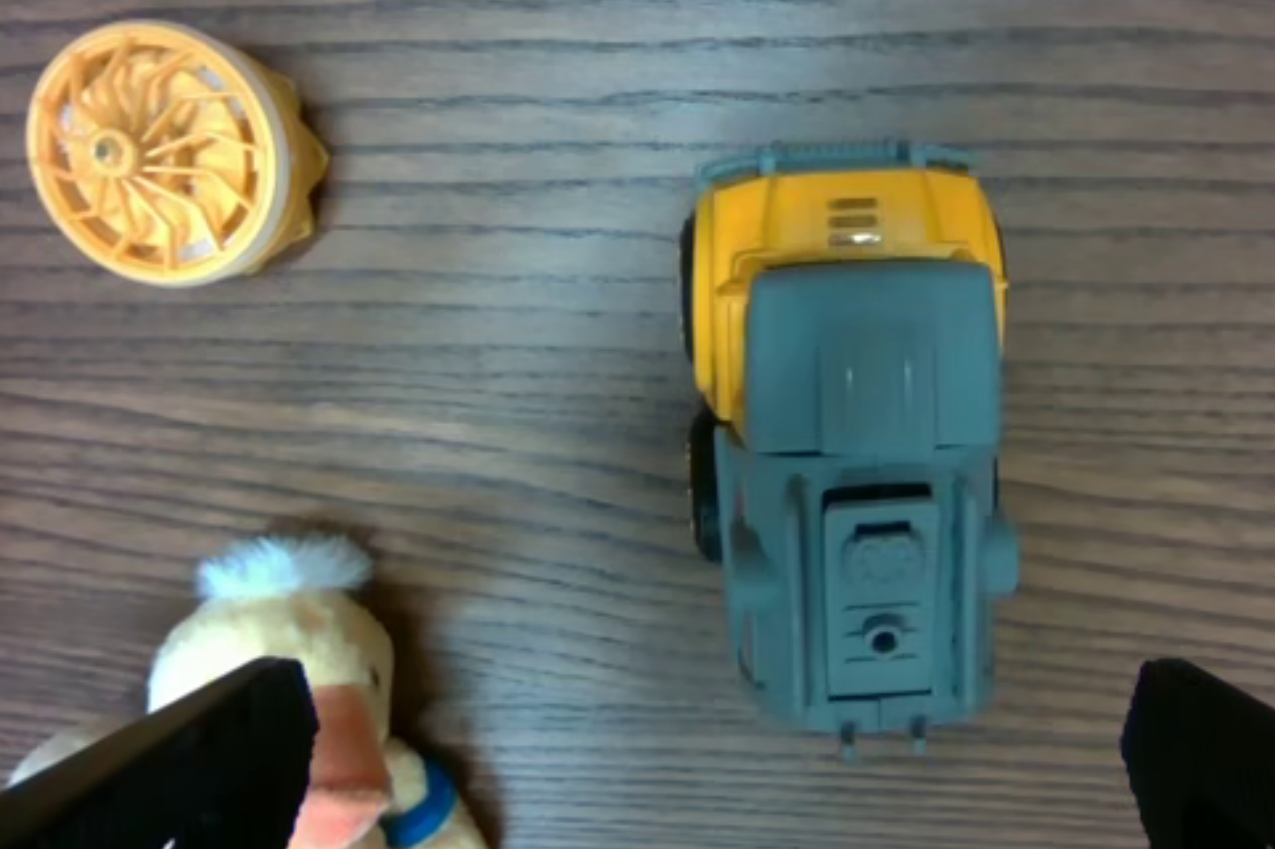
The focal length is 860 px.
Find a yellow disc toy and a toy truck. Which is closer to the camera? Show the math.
Yellow disc toy: pixel (175, 157), depth ~ 17.0 cm
Toy truck: pixel (839, 242), depth ~ 14.6 cm
Depths: 14.6 < 17.0
Closer: toy truck
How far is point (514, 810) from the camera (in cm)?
22.9
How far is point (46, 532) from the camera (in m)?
0.21
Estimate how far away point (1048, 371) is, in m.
0.20
